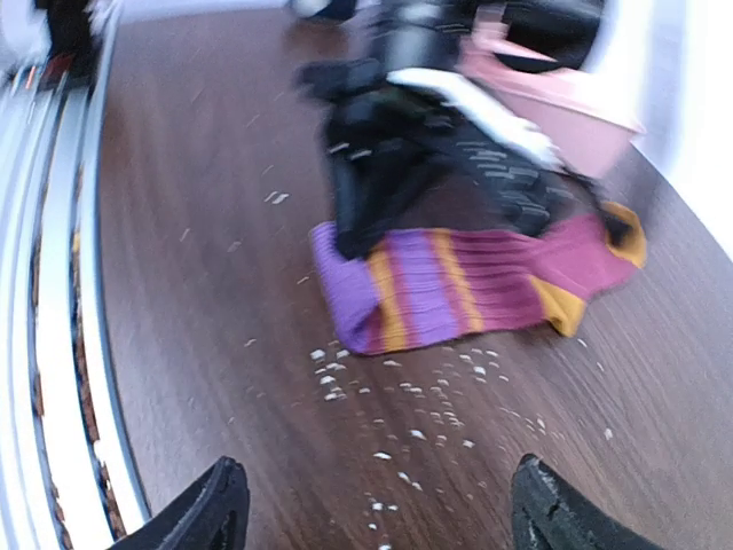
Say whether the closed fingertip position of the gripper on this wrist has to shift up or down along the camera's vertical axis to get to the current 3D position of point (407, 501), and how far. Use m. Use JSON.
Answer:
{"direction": "down", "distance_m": 0.052}

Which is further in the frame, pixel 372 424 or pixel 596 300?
pixel 596 300

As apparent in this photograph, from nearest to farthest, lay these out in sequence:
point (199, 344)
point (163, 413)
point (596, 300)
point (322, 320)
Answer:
point (163, 413)
point (199, 344)
point (322, 320)
point (596, 300)

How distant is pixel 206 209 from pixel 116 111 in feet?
0.557

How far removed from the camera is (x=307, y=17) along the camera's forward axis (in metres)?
0.465

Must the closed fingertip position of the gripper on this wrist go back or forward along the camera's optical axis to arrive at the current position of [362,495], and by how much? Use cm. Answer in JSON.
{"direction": "forward", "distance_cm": 6.6}

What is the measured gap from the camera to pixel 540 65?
0.626ft

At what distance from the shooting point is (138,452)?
14.4cm

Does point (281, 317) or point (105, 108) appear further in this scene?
point (105, 108)

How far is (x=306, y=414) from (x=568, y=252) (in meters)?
0.239

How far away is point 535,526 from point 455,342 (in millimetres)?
146

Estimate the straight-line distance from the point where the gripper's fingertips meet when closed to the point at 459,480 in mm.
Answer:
102

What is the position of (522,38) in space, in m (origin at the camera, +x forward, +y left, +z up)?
(0.175, -0.082, 0.128)

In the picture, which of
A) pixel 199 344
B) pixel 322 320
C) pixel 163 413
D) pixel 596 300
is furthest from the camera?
pixel 596 300

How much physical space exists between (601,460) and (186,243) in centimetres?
28.8

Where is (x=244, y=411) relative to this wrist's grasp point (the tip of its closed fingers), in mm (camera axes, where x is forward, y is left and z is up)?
(78, 62, -12)

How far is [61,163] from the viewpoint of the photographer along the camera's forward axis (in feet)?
0.760

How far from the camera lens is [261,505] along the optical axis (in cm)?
14.5

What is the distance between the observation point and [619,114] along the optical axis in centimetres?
34.3

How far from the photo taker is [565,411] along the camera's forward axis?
206 millimetres

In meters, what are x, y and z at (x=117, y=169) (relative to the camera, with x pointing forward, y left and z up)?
(0.241, 0.191, 0.078)

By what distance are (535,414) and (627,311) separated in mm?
145

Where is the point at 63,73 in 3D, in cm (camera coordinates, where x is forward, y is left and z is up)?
(29.1, 33.7, 21.6)

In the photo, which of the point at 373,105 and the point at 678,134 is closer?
the point at 373,105

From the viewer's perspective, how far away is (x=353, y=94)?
0.166 m

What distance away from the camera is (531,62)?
0.631ft

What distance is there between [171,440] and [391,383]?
11.4cm
